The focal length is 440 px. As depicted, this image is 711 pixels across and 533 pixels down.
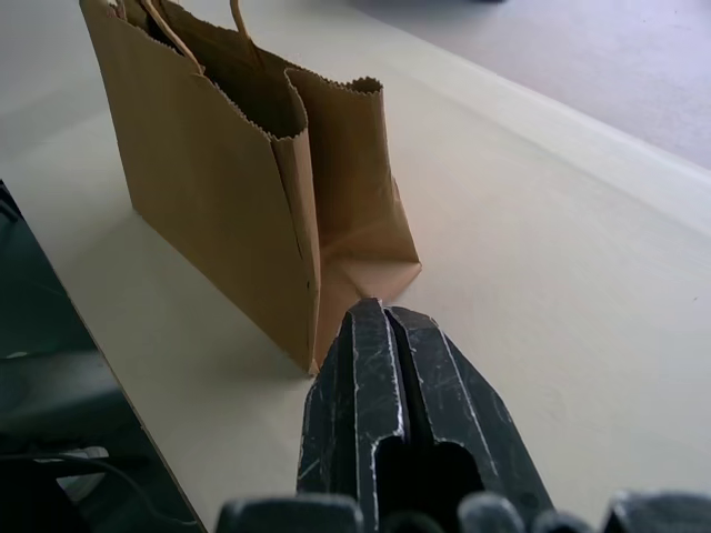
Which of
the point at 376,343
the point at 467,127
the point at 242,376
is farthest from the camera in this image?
the point at 467,127

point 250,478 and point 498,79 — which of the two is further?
point 498,79

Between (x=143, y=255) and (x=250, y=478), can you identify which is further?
(x=143, y=255)

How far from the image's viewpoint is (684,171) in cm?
28.1

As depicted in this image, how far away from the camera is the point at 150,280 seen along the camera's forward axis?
10.72 inches

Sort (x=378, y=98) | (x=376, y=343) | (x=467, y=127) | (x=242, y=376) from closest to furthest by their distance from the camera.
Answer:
(x=376, y=343) → (x=378, y=98) → (x=242, y=376) → (x=467, y=127)

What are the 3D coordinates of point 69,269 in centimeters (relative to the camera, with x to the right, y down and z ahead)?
(-18.2, 0.2, 28.3)

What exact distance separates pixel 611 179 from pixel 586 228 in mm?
50

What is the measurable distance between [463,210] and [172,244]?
188 mm

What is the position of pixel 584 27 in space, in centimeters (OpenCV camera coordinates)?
(21.2, -21.7, 39.3)

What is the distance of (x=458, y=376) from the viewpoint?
0.067 metres

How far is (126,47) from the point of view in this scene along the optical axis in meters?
0.191

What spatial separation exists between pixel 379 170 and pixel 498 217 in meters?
0.129

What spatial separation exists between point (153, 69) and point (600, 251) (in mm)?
247

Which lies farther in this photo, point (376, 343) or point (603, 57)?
point (603, 57)

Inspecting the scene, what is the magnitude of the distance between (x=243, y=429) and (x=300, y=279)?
8.4cm

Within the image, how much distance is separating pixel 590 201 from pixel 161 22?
10.00 inches

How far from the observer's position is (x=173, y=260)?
0.279 metres

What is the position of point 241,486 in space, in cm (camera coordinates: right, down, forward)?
(-4.9, 9.9, 19.6)

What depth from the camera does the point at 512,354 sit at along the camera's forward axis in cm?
21.8

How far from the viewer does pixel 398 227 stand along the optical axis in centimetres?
21.8

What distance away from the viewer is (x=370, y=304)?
0.083m

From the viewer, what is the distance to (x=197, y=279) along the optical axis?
26.8 centimetres
